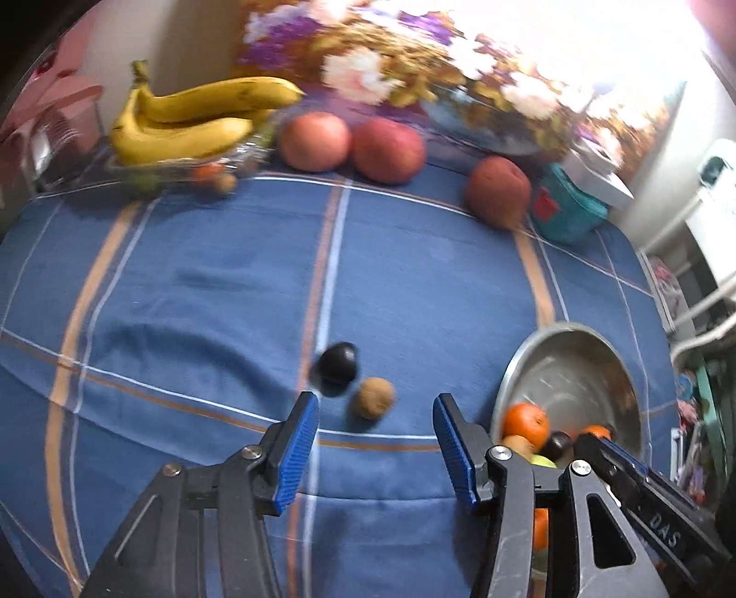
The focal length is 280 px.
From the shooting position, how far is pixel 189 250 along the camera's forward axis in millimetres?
197

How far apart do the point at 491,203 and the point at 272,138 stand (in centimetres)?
23.7

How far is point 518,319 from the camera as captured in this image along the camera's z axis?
233 millimetres

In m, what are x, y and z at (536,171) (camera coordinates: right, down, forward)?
(0.226, -0.210, 0.302)

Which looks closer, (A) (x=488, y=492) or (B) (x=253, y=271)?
(A) (x=488, y=492)

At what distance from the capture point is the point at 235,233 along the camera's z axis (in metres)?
0.213

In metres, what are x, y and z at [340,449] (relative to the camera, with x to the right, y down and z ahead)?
(-0.021, 0.080, 0.167)

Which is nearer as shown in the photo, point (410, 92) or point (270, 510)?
point (270, 510)

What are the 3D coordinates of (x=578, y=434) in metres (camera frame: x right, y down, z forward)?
(0.201, 0.109, 0.207)

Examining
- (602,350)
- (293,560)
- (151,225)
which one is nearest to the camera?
(293,560)

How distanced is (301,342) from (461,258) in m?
0.162

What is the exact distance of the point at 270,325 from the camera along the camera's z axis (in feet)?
0.618

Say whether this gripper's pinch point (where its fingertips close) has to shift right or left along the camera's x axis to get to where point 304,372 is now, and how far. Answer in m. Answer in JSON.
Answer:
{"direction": "left", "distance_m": 0.044}

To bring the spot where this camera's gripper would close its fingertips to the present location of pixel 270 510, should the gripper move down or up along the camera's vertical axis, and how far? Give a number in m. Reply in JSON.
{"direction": "down", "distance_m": 0.018}

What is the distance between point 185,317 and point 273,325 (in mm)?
69

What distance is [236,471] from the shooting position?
0.218 ft

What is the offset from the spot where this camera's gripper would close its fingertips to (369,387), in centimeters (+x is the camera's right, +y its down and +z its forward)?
(-0.2, 0.4, 3.9)

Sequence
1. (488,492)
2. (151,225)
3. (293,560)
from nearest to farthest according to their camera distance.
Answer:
(488,492)
(293,560)
(151,225)

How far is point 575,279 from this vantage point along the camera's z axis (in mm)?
288

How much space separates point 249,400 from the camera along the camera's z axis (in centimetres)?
16.6

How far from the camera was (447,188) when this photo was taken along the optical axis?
298 millimetres

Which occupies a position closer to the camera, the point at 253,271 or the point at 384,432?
the point at 384,432

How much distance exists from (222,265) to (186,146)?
0.122 m

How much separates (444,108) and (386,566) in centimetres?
43.3

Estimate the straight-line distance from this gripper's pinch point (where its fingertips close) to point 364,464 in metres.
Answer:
0.066

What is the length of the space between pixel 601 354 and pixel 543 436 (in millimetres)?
137

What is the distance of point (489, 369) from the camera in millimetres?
209
